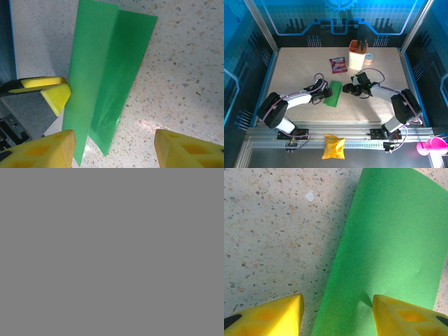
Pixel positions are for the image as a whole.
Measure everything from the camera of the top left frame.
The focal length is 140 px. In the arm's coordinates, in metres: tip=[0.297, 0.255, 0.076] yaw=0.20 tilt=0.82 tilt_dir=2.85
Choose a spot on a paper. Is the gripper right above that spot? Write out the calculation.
Paper: pixel (108, 70)
Where the gripper would land: (158, 113)
Error right in the picture ≈ -0.069 m
Error up in the picture ≈ 0.046 m
Picture right, in the arm's axes = (cos(yaw), sin(yaw)) = (cos(0.20), sin(0.20)) = (0.980, 0.199)
Picture up, in the arm's axes = (-sin(yaw), cos(yaw)) = (-0.199, 0.980)
Move = error right × picture right + error up × picture up = -0.069 × (0.980, 0.199) + 0.046 × (-0.199, 0.980) = (-0.077, 0.031) m
Target = tip + move = (0.297, 0.255) + (-0.077, 0.031) = (0.220, 0.286) m
Length of the move = √((-0.077)² + 0.031²) = 0.083 m
Lined up (within 0.02 m)? 0.083 ≥ 0.02, so no
